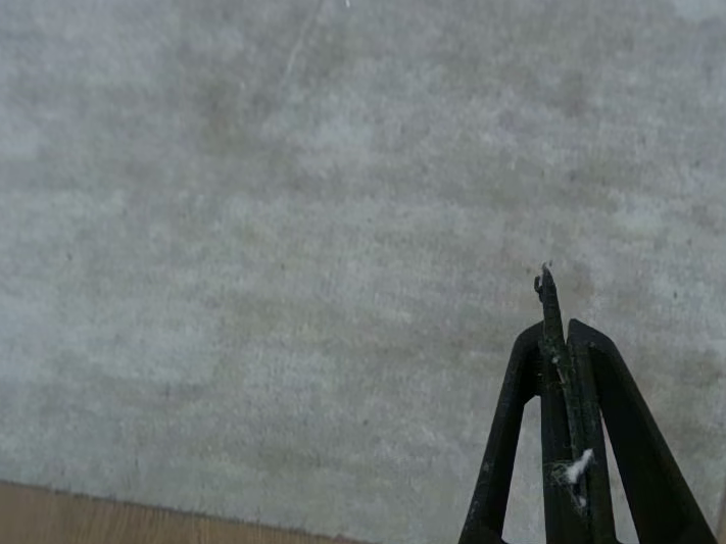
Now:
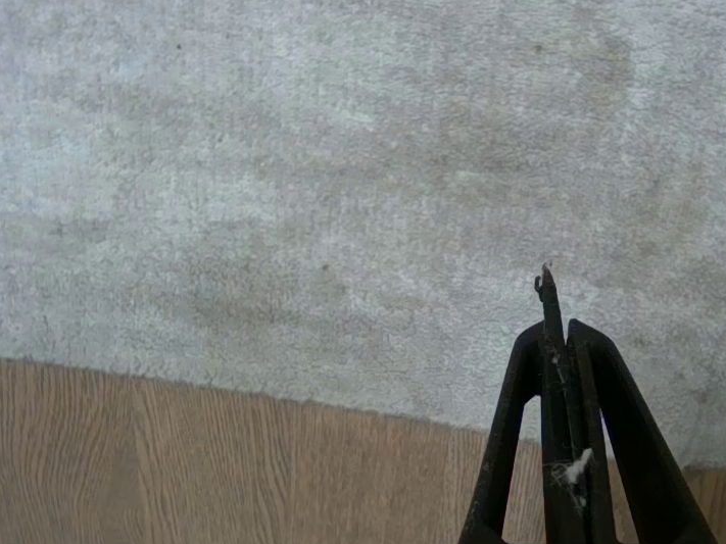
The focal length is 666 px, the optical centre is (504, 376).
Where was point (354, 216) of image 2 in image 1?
[392, 383]
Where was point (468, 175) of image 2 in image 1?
[477, 354]
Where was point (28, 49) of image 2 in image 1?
[179, 269]
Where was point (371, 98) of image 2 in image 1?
[411, 301]
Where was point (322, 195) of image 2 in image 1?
[369, 367]
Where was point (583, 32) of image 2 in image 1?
[557, 261]
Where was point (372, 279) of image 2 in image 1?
[401, 431]
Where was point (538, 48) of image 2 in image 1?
[527, 271]
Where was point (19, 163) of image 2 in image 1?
[151, 343]
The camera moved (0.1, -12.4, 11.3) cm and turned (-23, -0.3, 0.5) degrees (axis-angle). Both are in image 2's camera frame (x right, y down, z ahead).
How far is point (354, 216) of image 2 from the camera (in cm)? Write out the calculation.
Match in image 1: (392, 383)
Lens distortion: small
Without the rotation = (392, 383) rotated by (23, 0.3, -0.5) degrees = (386, 103)
Shift in y = 103 - 216 = -113 px
Pixels from centre = 103 - 376 = -273 px
Depth = (focal length * move down - pixels from centre * move ahead) / shift = (666 * (-12.4) - (-273) * 11.3) / (-113) = (-8258.4 - (-3084.9)) / (-113) = -5173.5 / (-113) = 45.8 cm
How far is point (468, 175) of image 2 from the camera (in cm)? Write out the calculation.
Match in image 1: (477, 354)
Lens distortion: small
Without the rotation = (477, 354) rotated by (23, 0.3, -0.5) degrees = (477, 67)
Shift in y = 67 - 175 = -108 px
Pixels from centre = 67 - 376 = -309 px
Depth = (focal length * move down - pixels from centre * move ahead) / shift = (666 * (-12.4) - (-309) * 11.3) / (-108) = (-8258.4 - (-3491.7)) / (-108) = -4766.7 / (-108) = 44.1 cm
